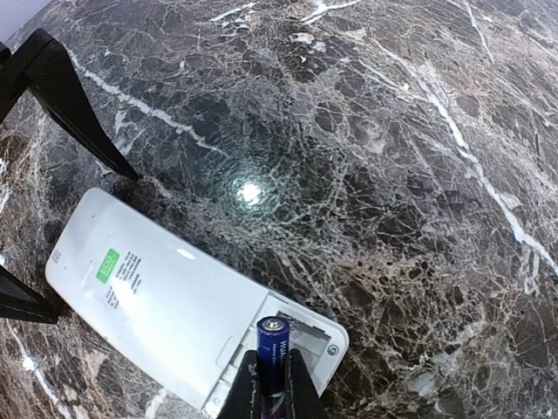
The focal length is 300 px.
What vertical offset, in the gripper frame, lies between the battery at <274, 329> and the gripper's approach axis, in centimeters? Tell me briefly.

Moving 1.9 cm up aligns it.

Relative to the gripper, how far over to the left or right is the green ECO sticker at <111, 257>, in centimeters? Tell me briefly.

That's 6.9 cm to the left.

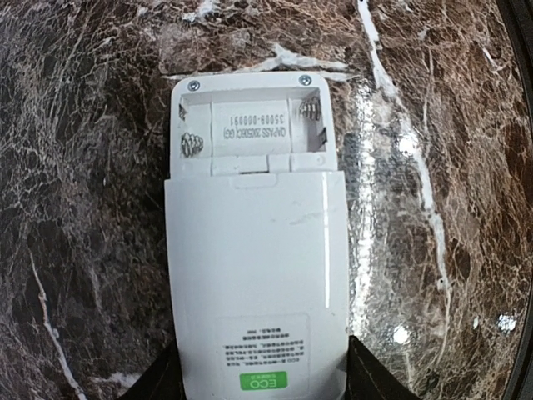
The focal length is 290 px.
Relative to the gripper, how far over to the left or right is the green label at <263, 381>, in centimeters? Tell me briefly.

That's 0.1 cm to the left.

